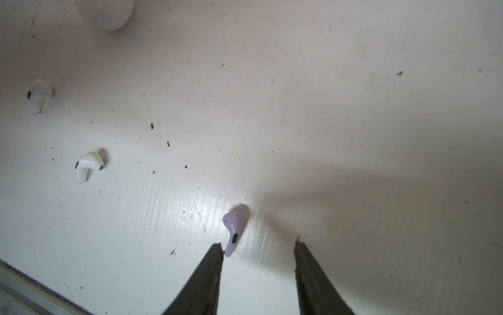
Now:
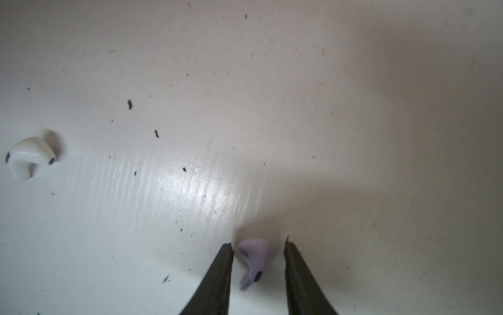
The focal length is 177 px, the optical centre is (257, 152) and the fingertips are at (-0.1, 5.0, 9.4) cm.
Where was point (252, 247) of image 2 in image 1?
[230, 216]
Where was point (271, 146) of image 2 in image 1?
[243, 145]
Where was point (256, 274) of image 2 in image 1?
[233, 235]
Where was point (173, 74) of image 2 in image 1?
[179, 104]
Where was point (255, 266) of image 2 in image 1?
[232, 230]
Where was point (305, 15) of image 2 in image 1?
[259, 60]
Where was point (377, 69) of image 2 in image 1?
[308, 88]
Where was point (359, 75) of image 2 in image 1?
[297, 93]
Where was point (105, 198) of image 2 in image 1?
[133, 191]
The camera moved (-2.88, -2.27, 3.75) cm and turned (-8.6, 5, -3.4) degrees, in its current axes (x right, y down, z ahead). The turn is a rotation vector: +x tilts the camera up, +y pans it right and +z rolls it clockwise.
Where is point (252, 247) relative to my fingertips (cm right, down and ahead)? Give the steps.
Same point in image 1: (230, 216)
Lens distortion: small
Corrected for the turn = (230, 216) rotated by (8.6, -5, 3.4) degrees = (212, 186)
Shift in y = 186 - 247 = -61 px
Pixels from centre = 186 - 152 = 34 px
Depth = (focal length * move down - pixels from centre * move ahead) / shift = (177 * (-2.27) - 34 * 3.75) / (-61) = (-401.79 - 127.5) / (-61) = -529.29 / (-61) = 8.7 cm
Right of the camera ≈ -0.3 cm
Down from the camera ≈ 4.3 cm
Offset = (right, down, depth) - fingertips = (-0.3, 4.3, 8.7) - (-0.1, 5.0, 9.4) = (-0.2, -0.7, -0.7) cm
If I closed now, would that point be between the fingertips? yes
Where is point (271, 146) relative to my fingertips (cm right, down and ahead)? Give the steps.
Same point in image 1: (243, 145)
Lens distortion: small
Corrected for the turn = (243, 145) rotated by (8.6, -5, 3.4) degrees = (228, 116)
Shift in x = 228 - 271 = -43 px
Pixels from centre = 228 - 257 = -29 px
Depth = (focal length * move right - pixels from centre * move ahead) / shift = (177 * (-2.88) - (-29) * 3.75) / (-43) = (-509.76 - (-108.75)) / (-43) = -401.01 / (-43) = 9.3 cm
Right of the camera = (x - centre x) * depth / focal length = (271 - 257) * 9.3 / 177 = 0.7 cm
Down from the camera = (y - centre y) * depth / focal length = (146 - 152) * 9.3 / 177 = -0.3 cm
Offset = (right, down, depth) - fingertips = (0.7, -0.3, 9.3) - (-0.1, 5.0, 9.4) = (0.8, -5.3, -0.1) cm
If I closed now, would that point be between the fingertips? no
